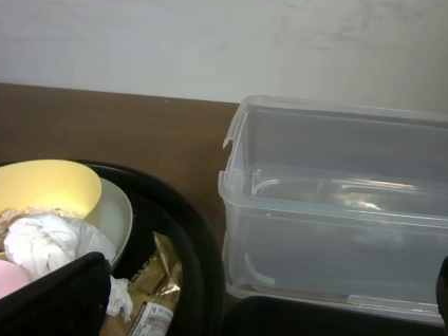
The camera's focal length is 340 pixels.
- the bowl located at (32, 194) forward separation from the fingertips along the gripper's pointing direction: 0.197 meters
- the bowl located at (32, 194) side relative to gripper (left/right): Left
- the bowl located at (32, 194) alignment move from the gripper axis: Left 0.226 meters, then down 0.103 meters
